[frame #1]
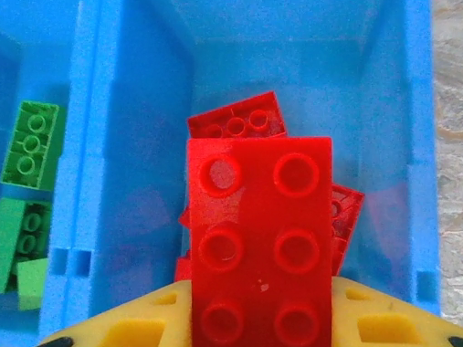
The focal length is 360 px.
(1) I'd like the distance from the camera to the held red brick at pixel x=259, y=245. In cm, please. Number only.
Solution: 7.4
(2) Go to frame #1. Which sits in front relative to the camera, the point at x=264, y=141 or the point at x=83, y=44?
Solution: point at x=264, y=141
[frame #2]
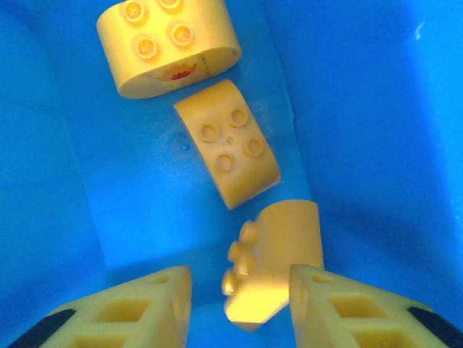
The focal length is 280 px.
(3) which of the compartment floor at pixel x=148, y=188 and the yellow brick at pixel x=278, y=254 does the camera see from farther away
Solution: compartment floor
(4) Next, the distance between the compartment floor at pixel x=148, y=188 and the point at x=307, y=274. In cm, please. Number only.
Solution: 11.1
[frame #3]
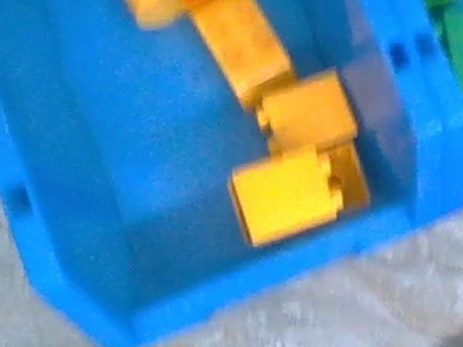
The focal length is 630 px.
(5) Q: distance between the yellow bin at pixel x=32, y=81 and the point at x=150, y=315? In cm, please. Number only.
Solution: 10.9
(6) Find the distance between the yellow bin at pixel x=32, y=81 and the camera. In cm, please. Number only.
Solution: 27.7
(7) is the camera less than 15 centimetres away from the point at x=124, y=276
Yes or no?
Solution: no
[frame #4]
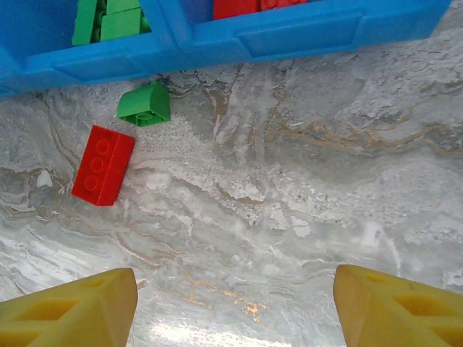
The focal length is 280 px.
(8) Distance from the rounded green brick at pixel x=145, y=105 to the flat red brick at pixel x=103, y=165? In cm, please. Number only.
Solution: 6.5
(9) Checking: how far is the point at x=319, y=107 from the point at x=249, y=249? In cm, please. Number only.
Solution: 11.8
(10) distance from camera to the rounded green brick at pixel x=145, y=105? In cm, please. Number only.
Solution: 21.8
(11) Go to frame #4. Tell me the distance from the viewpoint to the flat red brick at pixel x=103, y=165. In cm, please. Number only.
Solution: 23.7
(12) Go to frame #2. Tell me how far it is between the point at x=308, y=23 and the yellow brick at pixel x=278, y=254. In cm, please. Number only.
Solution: 8.4
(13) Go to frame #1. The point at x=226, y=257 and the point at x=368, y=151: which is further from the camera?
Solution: point at x=368, y=151
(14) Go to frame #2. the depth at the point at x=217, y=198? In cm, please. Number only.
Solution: 16.3
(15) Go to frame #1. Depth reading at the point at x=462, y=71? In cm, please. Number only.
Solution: 24.1
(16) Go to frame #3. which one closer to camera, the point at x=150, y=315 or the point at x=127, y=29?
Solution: point at x=150, y=315
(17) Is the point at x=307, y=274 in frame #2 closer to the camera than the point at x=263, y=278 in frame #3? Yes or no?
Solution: yes
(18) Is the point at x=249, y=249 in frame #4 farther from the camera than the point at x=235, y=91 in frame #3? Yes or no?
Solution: no
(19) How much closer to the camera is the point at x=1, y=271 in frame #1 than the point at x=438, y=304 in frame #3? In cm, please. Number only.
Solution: 6.8
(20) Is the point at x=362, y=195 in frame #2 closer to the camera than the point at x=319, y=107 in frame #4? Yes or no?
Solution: yes
